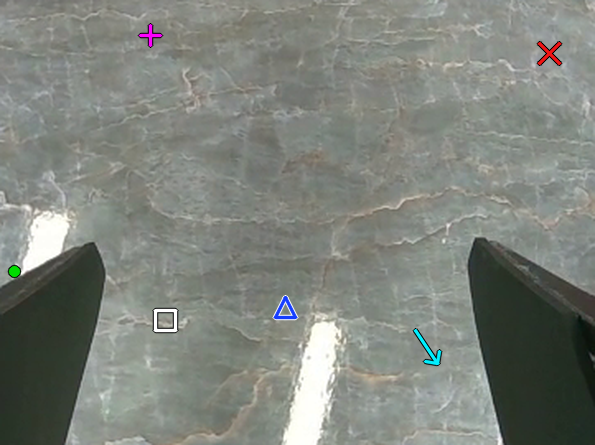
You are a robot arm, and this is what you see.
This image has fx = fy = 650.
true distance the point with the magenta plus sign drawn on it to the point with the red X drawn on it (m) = 0.24
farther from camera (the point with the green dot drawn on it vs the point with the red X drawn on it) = point with the red X drawn on it
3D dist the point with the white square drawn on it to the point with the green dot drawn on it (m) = 0.08
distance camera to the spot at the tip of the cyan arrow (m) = 0.37
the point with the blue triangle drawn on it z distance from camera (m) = 0.35
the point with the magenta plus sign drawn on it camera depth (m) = 0.33
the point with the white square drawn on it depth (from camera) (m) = 0.34
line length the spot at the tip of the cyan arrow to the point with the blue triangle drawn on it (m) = 0.10
